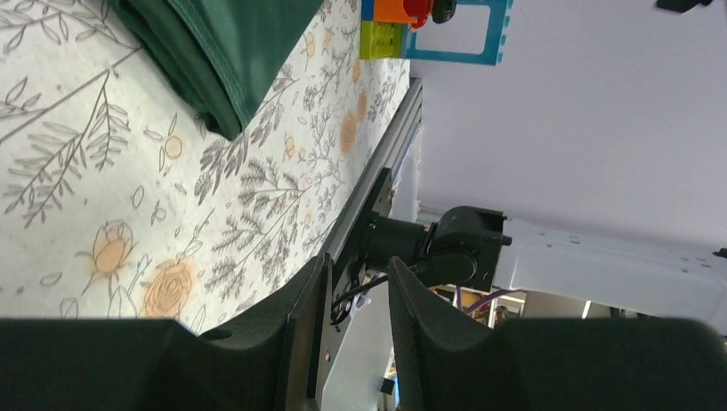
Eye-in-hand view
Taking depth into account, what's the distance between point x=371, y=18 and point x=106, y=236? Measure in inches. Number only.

11.0

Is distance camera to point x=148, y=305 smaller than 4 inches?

no

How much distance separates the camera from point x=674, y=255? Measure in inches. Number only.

13.7

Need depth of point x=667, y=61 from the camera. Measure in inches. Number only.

20.2

